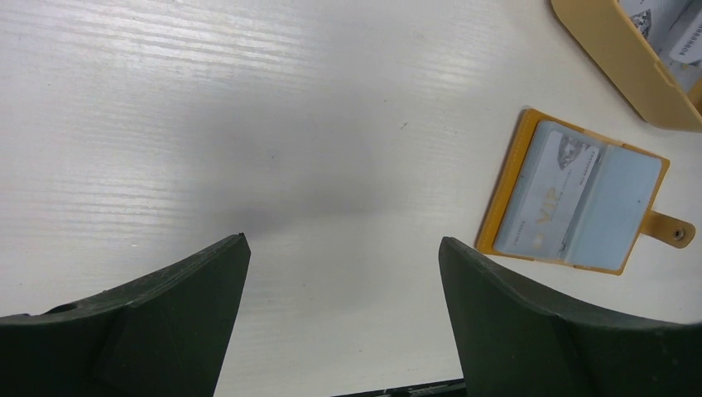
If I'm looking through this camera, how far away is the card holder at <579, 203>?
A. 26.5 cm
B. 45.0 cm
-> A
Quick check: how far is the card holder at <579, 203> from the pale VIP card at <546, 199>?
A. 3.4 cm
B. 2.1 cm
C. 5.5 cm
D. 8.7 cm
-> A
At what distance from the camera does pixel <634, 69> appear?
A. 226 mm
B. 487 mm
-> A
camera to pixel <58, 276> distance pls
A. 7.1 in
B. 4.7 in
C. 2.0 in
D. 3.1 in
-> A
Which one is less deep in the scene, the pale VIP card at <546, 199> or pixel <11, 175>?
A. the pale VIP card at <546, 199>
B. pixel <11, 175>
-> B
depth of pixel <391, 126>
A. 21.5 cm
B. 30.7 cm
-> A
